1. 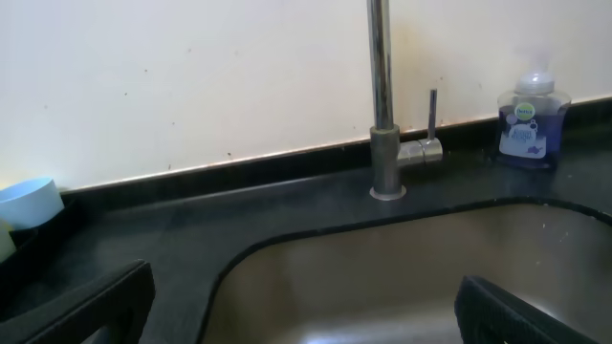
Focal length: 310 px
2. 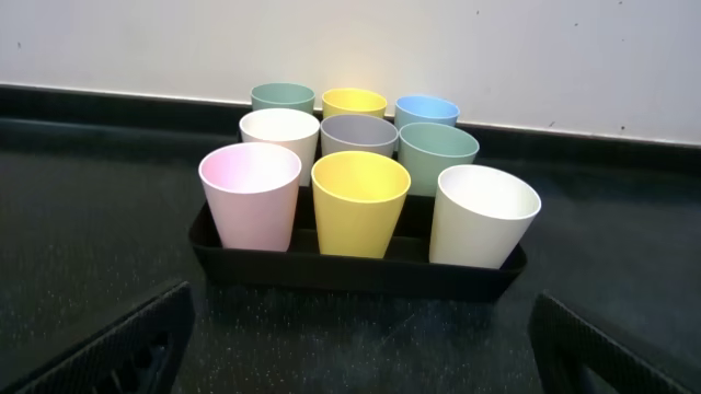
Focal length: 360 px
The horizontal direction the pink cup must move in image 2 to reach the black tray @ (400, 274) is right.
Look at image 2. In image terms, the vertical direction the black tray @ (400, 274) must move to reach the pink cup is up.
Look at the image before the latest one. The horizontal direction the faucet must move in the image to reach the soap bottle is right.
